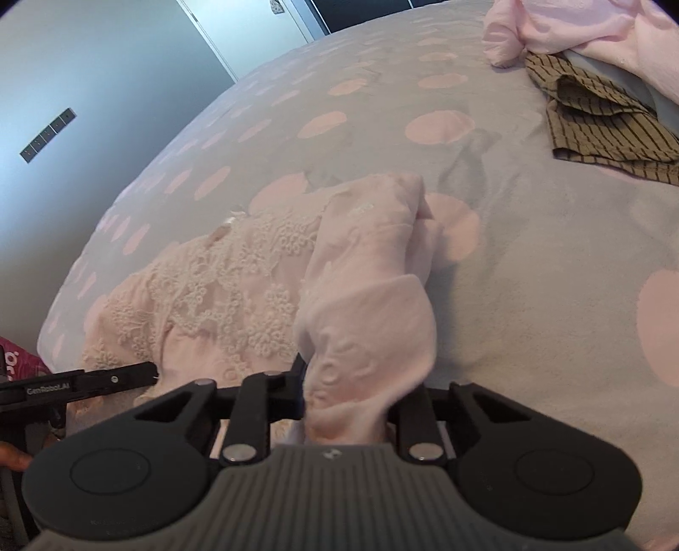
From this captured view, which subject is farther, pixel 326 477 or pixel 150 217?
pixel 150 217

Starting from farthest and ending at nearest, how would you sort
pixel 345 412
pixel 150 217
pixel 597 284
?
pixel 150 217 > pixel 597 284 > pixel 345 412

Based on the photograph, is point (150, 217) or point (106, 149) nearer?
point (150, 217)

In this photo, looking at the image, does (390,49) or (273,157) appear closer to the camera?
(273,157)

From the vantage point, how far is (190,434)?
2.43 inches

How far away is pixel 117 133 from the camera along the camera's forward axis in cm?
144.3

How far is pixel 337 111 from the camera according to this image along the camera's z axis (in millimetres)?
390

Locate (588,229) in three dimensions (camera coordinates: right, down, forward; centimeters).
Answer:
(15.0, -3.4, 14.2)

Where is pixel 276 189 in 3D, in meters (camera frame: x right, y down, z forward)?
(-0.061, -0.101, 0.312)

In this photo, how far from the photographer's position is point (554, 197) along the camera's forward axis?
164mm

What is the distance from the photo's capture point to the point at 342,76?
1.661 feet

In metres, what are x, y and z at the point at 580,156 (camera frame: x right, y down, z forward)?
(0.179, -0.096, 0.166)

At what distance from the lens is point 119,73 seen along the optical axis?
135.3 cm

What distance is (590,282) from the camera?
12.7 cm

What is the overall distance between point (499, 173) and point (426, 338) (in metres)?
0.168

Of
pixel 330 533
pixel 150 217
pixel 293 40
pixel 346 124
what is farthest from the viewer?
pixel 293 40

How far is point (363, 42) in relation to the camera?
70.6 centimetres

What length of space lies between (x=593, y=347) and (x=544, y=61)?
32.8 centimetres

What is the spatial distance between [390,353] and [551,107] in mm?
259

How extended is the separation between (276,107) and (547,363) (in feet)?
2.026

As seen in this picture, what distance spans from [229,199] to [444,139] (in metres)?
0.249

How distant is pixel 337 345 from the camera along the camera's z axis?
0.090 meters

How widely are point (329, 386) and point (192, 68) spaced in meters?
2.714
